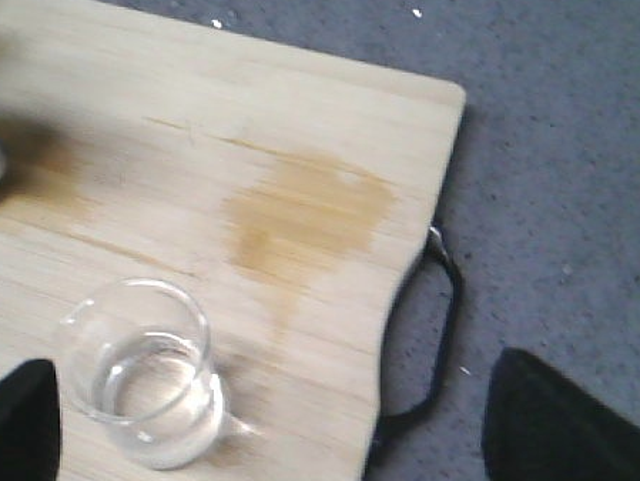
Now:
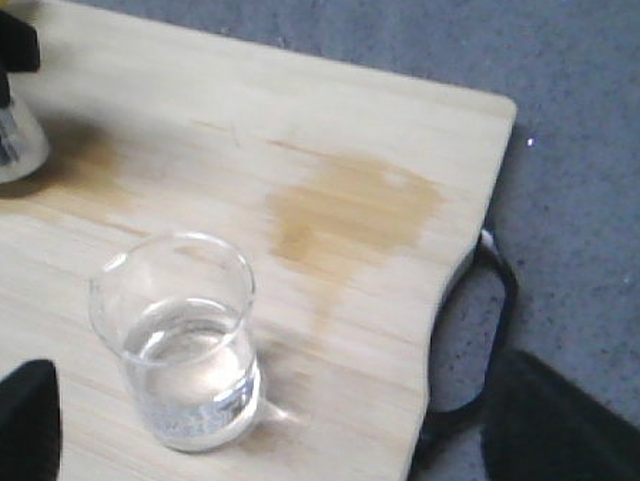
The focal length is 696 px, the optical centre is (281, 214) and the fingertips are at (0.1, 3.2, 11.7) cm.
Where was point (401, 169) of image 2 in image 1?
[354, 166]
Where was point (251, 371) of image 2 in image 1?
[214, 390]
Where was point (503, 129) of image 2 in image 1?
[453, 119]
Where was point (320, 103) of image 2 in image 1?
[273, 95]
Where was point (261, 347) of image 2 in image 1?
[224, 361]
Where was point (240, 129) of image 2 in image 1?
[194, 126]
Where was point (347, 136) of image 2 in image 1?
[300, 131]
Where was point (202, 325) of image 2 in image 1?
[166, 346]
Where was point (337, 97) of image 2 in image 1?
[290, 88]
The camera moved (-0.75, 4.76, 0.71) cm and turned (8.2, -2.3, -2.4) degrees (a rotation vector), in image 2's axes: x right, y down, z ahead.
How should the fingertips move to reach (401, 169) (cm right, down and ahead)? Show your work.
Same point in image 1: (354, 166)
Lens distortion: small
Without the rotation = (354, 166) rotated by (-8.2, 2.3, 2.4) degrees = (382, 269)
Shift in y = 269 - 169 = 100 px
Pixels from centre = 269 - 214 = 55 px
Depth = (focal length · move down - pixels from centre · move ahead) / shift = (696 · 4.76 - 55 · 0.71) / 100 = (3312.96 - 39.05) / 100 = 3273.91 / 100 = 32.7 cm
Right of the camera = (x - centre x) · depth / focal length = (401 - 281) · 32.7 / 696 = 5.6 cm
Down from the camera = (y - centre y) · depth / focal length = (169 - 214) · 32.7 / 696 = -2.1 cm
From the fingertips = (right, down, depth) - fingertips = (5.6, -2.1, 32.7) - (0.1, 3.2, 11.7) = (5.5, -5.3, 21.0) cm
Between the fingers? no
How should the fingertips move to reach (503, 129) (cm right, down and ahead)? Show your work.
Same point in image 1: (453, 119)
Lens distortion: small
Without the rotation = (453, 119) rotated by (-8.2, 2.3, 2.4) degrees = (483, 227)
Shift in y = 227 - 129 = 98 px
Pixels from centre = 227 - 214 = 13 px
Depth = (focal length · move down - pixels from centre · move ahead) / shift = (696 · 4.76 - 13 · 0.71) / 98 = (3312.96 - 9.23) / 98 = 3303.73 / 98 = 33.7 cm
Right of the camera = (x - centre x) · depth / focal length = (503 - 281) · 33.7 / 696 = 10.7 cm
Down from the camera = (y - centre y) · depth / focal length = (129 - 214) · 33.7 / 696 = -4.1 cm
From the fingertips = (right, down, depth) - fingertips = (10.7, -4.1, 33.7) - (0.1, 3.2, 11.7) = (10.6, -7.3, 22.0) cm
Between the fingers? no
